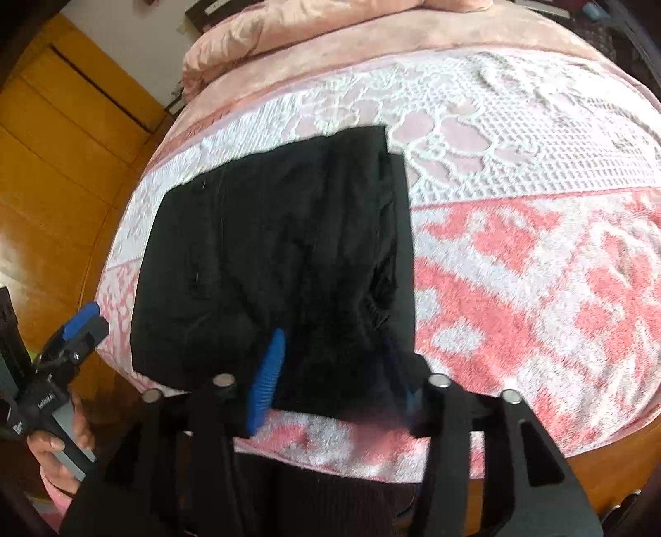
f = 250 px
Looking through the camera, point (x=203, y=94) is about thirty-two inches away.
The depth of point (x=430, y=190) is eight inches.
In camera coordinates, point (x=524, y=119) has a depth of seven inches.
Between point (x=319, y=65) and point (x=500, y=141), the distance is eighteen inches.
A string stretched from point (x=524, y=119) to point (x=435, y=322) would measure ten inches.
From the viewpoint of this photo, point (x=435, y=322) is seven inches away.
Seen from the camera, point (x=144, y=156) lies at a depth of sixty-one inches.
